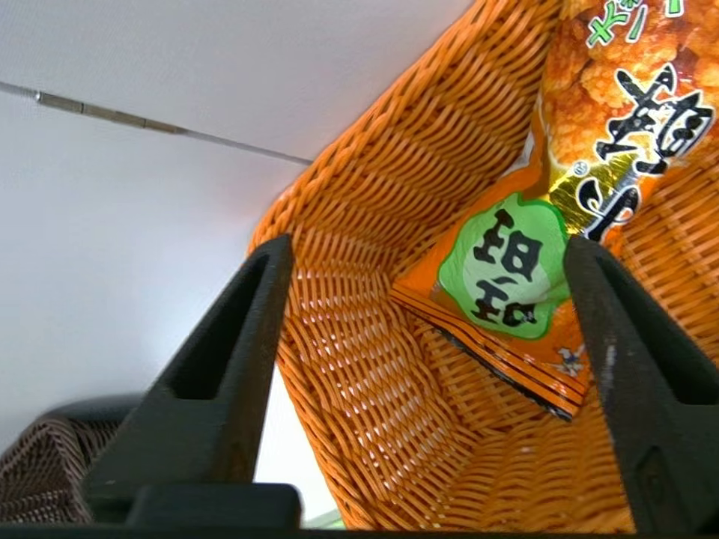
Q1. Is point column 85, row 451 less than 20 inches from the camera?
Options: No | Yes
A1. Yes

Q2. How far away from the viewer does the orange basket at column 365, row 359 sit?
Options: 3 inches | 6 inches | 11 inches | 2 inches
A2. 11 inches

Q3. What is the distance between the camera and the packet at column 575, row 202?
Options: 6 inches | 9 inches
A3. 6 inches

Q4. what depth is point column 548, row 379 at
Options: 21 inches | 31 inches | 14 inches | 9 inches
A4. 9 inches

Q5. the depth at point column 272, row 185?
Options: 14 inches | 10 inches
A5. 10 inches

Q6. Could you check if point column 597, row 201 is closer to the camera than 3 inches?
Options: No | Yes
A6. No

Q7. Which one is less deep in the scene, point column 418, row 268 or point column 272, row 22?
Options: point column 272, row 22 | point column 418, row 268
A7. point column 272, row 22

